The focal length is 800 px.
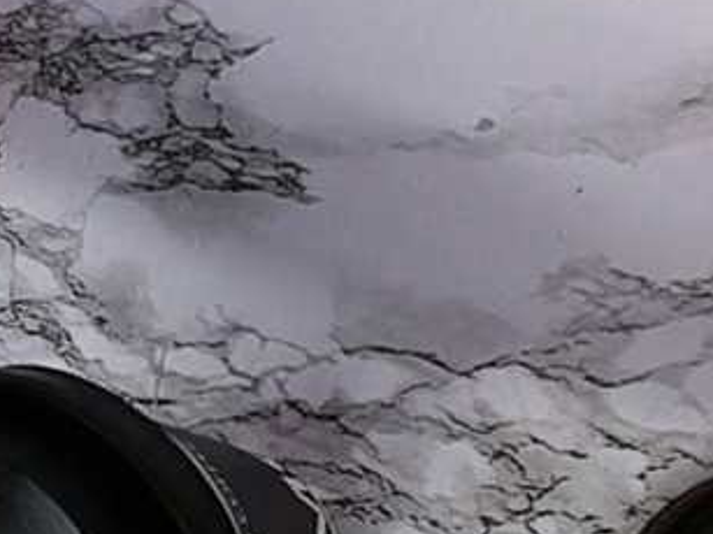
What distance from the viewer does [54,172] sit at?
0.26 metres

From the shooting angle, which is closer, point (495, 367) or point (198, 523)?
point (198, 523)

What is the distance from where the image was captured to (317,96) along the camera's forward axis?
0.25m

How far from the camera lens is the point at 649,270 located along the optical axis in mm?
212

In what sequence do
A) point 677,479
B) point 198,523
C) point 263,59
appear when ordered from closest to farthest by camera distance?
point 198,523, point 677,479, point 263,59

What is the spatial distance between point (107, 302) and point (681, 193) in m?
0.18

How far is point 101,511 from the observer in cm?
10.4

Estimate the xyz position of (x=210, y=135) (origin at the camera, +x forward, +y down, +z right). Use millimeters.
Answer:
(252, -42, -47)

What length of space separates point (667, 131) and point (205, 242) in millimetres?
143

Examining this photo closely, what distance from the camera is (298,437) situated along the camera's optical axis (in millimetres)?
224

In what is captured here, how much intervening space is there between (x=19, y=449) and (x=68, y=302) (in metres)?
0.15

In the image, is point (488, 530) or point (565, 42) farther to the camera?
point (565, 42)

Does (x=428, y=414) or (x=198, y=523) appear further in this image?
(x=428, y=414)

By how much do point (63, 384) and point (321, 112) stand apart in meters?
0.15

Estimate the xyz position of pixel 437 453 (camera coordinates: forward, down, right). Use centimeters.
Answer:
(21.4, 5.1, 2.2)

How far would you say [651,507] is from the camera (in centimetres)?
19.8

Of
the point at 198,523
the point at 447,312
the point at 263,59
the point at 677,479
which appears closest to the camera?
the point at 198,523

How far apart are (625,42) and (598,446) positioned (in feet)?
0.39

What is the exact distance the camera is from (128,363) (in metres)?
0.24

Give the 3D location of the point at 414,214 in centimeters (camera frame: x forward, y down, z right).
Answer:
(23.1, -1.5, 1.7)

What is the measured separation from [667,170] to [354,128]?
9.4cm

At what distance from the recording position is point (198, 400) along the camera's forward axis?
233 millimetres

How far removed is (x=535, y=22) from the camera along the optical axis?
235 mm
